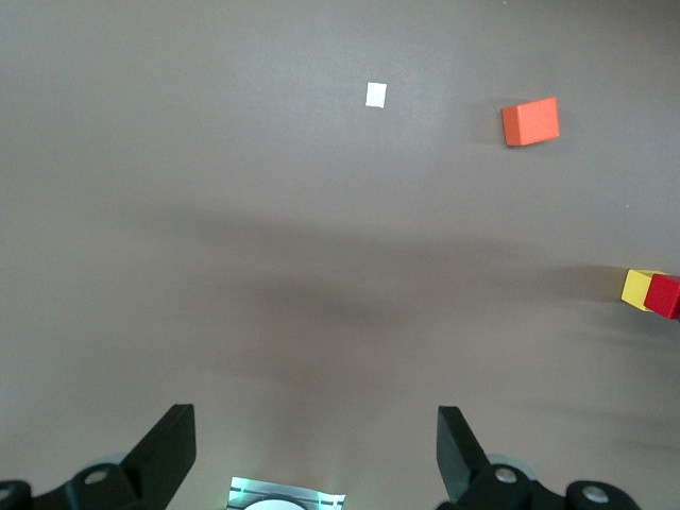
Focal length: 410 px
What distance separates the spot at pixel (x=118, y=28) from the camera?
50.2 centimetres
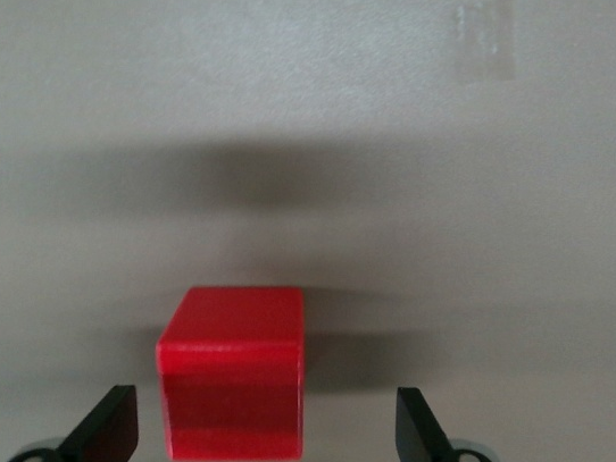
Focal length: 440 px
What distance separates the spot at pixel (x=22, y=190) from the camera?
17.0 centimetres
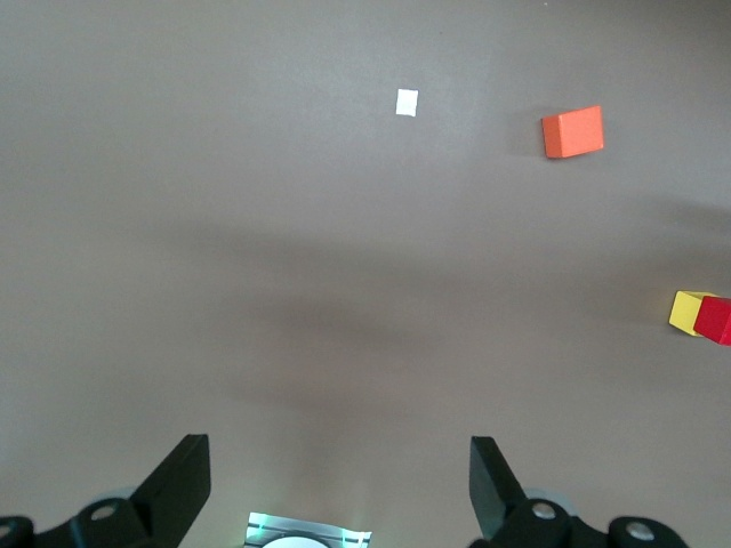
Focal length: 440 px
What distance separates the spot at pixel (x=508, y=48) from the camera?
51.9 centimetres
